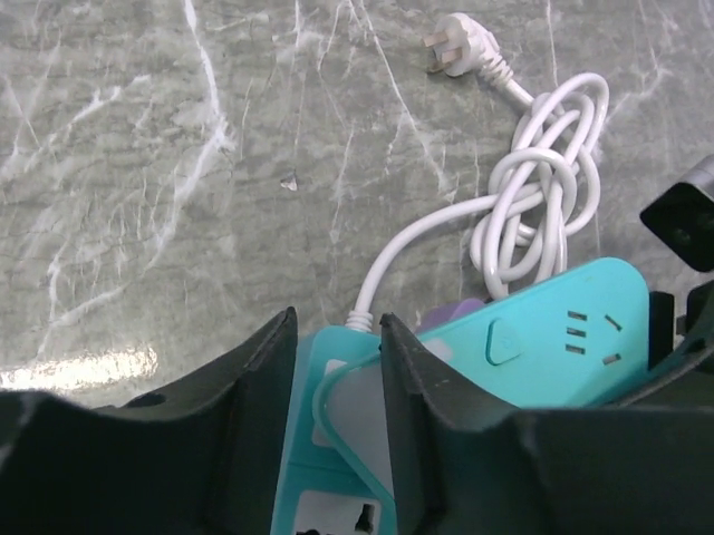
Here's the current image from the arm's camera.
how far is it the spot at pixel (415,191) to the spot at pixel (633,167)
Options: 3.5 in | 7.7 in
7.7 in
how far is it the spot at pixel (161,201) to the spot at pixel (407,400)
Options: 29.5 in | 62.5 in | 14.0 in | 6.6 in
6.6 in
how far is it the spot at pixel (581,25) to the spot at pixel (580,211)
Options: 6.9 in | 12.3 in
6.9 in
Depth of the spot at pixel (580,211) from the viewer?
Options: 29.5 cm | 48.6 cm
29.5 cm
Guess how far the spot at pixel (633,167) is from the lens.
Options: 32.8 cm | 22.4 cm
32.8 cm
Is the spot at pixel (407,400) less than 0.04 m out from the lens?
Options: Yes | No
No
